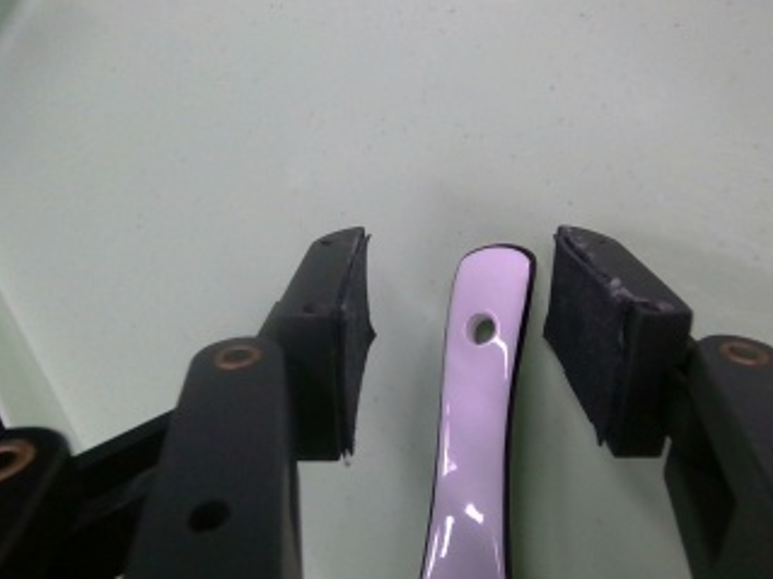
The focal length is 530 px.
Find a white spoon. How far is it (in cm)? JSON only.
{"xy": [469, 408], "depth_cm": 10.6}
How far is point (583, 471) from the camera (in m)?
0.10
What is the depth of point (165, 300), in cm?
16.1
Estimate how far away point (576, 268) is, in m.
0.09
